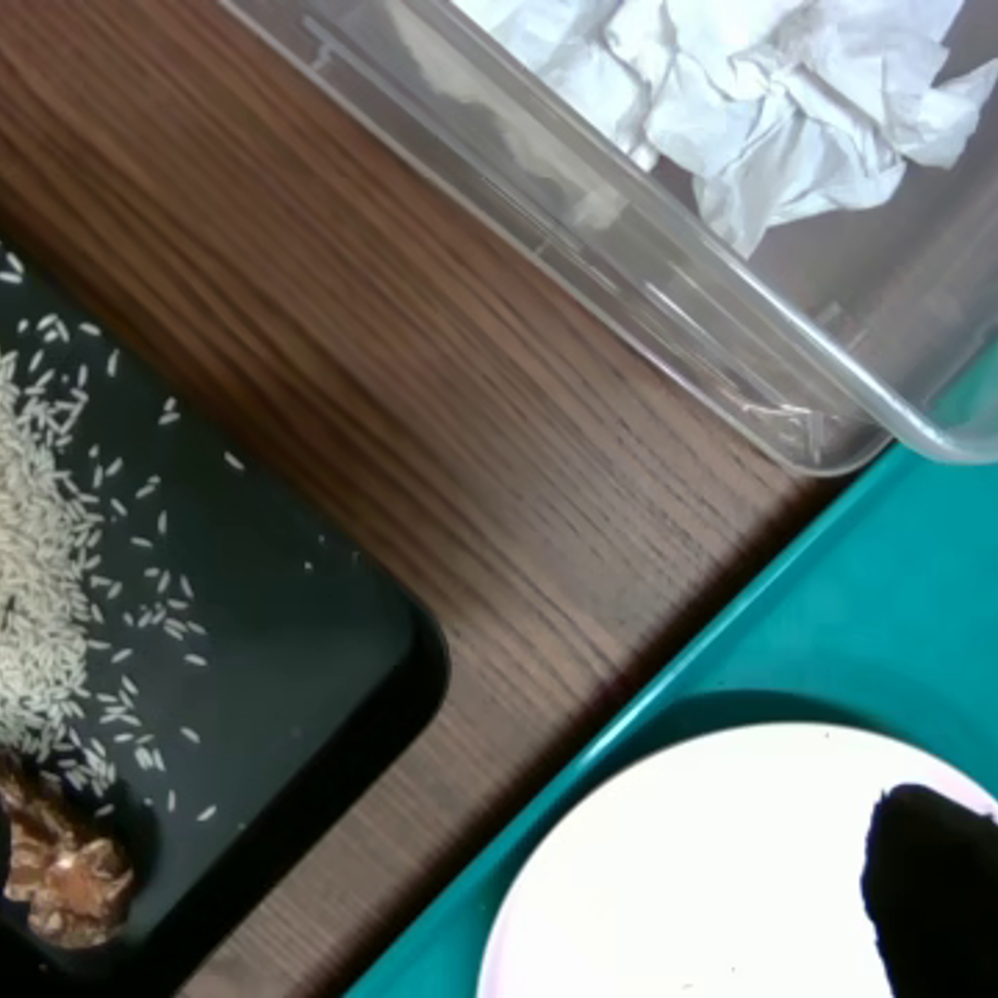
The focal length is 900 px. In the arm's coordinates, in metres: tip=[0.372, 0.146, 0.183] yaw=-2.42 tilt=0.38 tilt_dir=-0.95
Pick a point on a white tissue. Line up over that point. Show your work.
White tissue: at (780, 92)
Going straight down, the gripper lands at: (412, 561)
Gap right in the picture ~ 0.092 m
Gap up in the picture ~ 0.129 m
Picture right, in the arm's axes = (cos(yaw), sin(yaw)) = (cos(-2.42), sin(-2.42)) = (-0.751, -0.661)
Picture up, in the arm's axes = (-sin(yaw), cos(yaw)) = (0.661, -0.751)
Move = gap right * picture right + gap up * picture up = 0.092 * (-0.751, -0.661) + 0.129 * (0.661, -0.751) = (0.016, -0.158) m
Goal = tip + move = (0.372, 0.146) + (0.016, -0.158) = (0.388, -0.012) m
Distance to move = sqrt(0.016**2 + (-0.158)**2) = 0.159 m
Already lined up (within 0.02 m)? 0.159 >= 0.02, so no
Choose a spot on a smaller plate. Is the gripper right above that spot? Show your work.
Smaller plate: at (688, 888)
Going straight down, the gripper lands at: (412, 561)
Gap right in the picture ~ 0.090 m
Gap up in the picture ~ -0.104 m
Picture right, in the arm's axes = (cos(yaw), sin(yaw)) = (cos(-2.42), sin(-2.42)) = (-0.751, -0.661)
Picture up, in the arm's axes = (-sin(yaw), cos(yaw)) = (0.661, -0.751)
Move = gap right * picture right + gap up * picture up = 0.090 * (-0.751, -0.661) + (-0.104) * (0.661, -0.751) = (-0.136, 0.019) m
Goal = tip + move = (0.372, 0.146) + (-0.136, 0.019) = (0.236, 0.165) m
Distance to move = sqrt((-0.136)**2 + 0.019**2) = 0.137 m
Lined up (within 0.02 m)? 0.137 >= 0.02, so no
